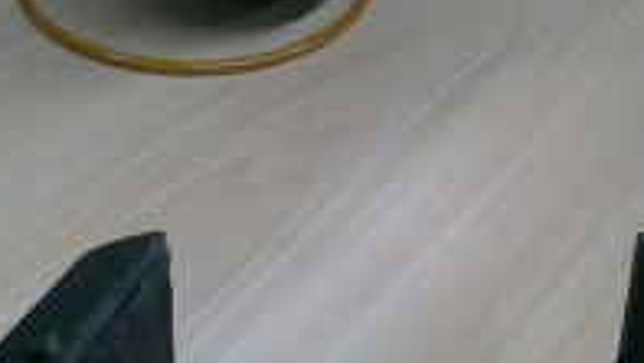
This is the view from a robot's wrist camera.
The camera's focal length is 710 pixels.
What's the distance to point (491, 322) from the camera position? -> about 21 cm
How far away does point (24, 188) sit from the point where this was shot? -> about 24 cm
At what distance from the camera does point (73, 119) appear? -> about 26 cm
Quick one: point (472, 181) nearer the lens than point (626, 67)? Reply YES or NO. -> YES
